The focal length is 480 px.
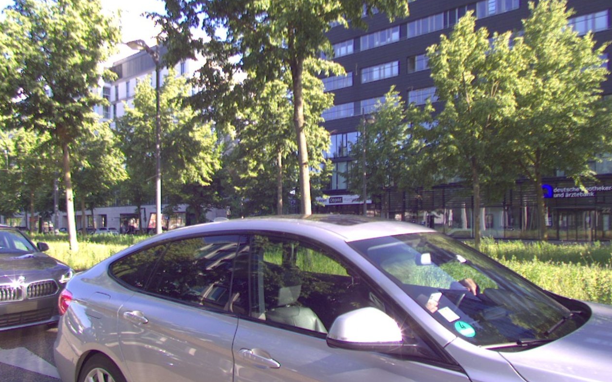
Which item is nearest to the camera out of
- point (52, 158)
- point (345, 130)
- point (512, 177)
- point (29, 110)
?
point (29, 110)

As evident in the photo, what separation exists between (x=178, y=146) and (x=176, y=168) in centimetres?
150

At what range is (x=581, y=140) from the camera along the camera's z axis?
95.6ft

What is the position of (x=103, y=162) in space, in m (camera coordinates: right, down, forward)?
(-17.20, -2.39, 39.81)

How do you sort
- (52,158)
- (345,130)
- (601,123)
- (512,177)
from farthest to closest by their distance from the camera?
(345,130) → (52,158) → (512,177) → (601,123)

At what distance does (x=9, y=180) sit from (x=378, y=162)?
34736 mm

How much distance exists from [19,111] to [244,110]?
9.78 metres

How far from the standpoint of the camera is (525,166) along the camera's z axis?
29.3m

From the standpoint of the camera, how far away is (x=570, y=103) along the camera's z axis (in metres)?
25.9

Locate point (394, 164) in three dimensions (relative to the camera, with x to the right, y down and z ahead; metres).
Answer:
(5.87, -1.72, 33.18)

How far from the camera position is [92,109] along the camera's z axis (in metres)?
15.3

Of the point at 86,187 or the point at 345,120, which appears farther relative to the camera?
the point at 345,120

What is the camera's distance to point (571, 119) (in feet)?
85.6

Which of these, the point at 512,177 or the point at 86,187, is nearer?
the point at 512,177

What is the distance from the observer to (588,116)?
90.2 ft

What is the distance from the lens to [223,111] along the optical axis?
11.5 metres

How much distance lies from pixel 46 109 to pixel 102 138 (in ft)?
74.1

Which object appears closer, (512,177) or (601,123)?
(601,123)

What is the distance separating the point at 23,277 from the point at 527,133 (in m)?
17.5

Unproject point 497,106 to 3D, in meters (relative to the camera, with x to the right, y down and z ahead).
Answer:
(6.93, -2.97, 18.46)

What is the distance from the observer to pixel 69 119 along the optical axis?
587 inches

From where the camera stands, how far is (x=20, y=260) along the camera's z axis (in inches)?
239

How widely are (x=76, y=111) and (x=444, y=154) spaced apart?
13173 mm
